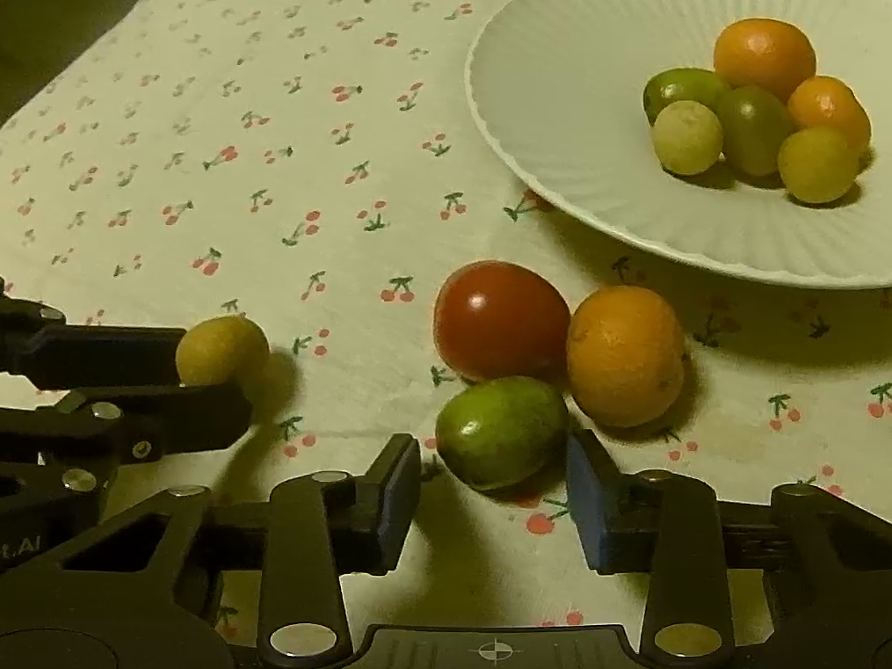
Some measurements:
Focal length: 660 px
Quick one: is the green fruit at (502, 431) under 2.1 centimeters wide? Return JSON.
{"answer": false}

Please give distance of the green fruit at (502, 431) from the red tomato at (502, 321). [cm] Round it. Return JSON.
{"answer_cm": 3}

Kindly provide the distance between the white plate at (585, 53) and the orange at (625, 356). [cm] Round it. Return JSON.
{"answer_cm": 15}

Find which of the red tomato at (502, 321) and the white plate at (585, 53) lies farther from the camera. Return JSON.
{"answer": "white plate"}

